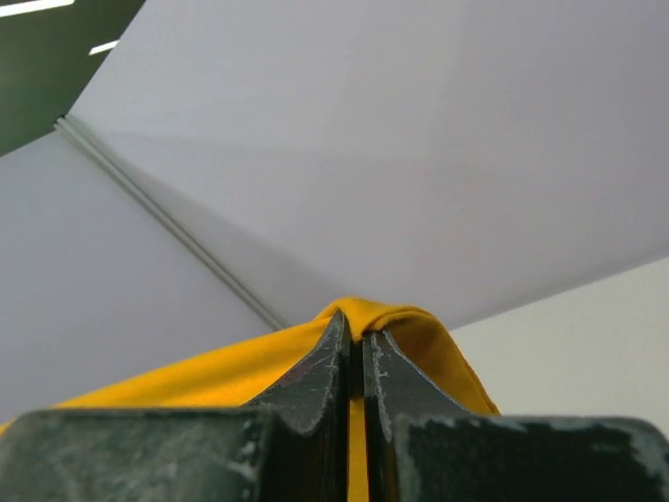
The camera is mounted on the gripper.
**Question:** I'd like the distance from the camera to the spot at 47,169.
**Answer:** Around 99.9 centimetres

**Question:** Estimate how far from the lens the spot at 489,112 is.
**Answer:** Around 76.6 centimetres

**Question:** Can you measure the spot at 38,358 to the spot at 47,169?
**Answer:** Around 39.4 centimetres

**Question:** How far away from the viewer does the spot at 98,131 sit?
**Answer:** Around 106.0 centimetres

**Question:** Next: depth of the spot at 438,274 minus depth of the spot at 323,31.
**Answer:** Around 23.2 centimetres

**Question:** The spot at 38,358 — depth?
**Answer:** Around 87.2 centimetres

**Question:** Range to the spot at 307,35?
**Answer:** Around 79.0 centimetres

